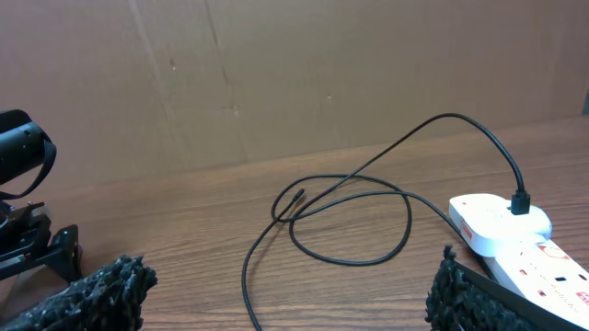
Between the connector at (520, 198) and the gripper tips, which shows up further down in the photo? The gripper tips are further down in the photo.
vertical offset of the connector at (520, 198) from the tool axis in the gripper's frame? It's 74 millimeters down.
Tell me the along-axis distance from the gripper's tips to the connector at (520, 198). 171 millimeters or so.
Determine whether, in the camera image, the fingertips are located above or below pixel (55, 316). The fingertips appear above pixel (55, 316) in the camera image.
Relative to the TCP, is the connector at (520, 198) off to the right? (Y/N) Y
